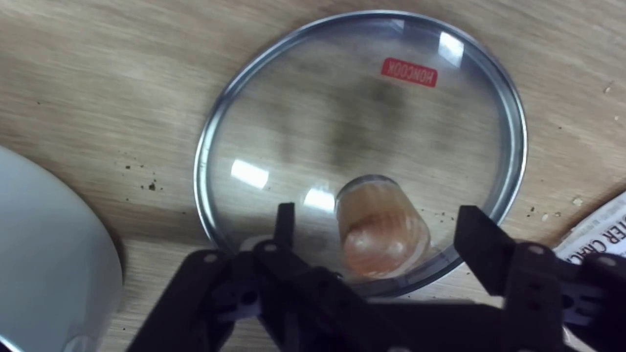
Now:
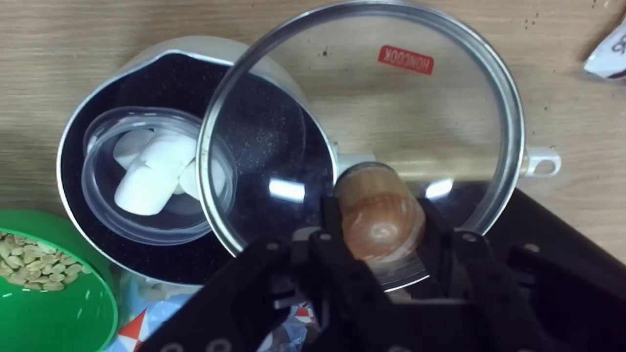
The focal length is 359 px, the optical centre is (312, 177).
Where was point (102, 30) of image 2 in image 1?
out of view
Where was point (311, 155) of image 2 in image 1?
moved
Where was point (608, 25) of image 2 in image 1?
[545, 240]
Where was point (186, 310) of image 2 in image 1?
on the gripper
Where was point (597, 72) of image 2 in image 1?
hidden
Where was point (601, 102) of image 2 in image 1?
hidden
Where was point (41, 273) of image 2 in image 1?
out of view
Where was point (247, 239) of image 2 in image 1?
moved
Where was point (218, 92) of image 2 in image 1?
moved
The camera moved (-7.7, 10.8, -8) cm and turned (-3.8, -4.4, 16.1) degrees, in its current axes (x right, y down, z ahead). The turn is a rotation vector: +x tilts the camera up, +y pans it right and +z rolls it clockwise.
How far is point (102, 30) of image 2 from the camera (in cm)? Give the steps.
Match in image 1: out of view, so can't triangulate
Estimated depth ≈ 23.7 cm
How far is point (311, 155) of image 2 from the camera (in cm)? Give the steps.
Match in image 1: it moved, so can't triangulate
Estimated depth ≈ 19.2 cm
